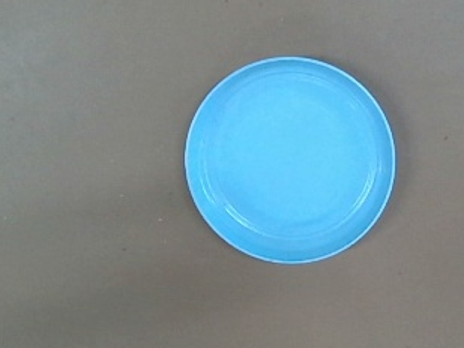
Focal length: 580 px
- Would you say the blue plate at x=292, y=152 is wider than 100 millimetres?
= yes
- I'd like the distance from the camera to the blue plate at x=292, y=152. In millimetres, please. Just the number.
= 565
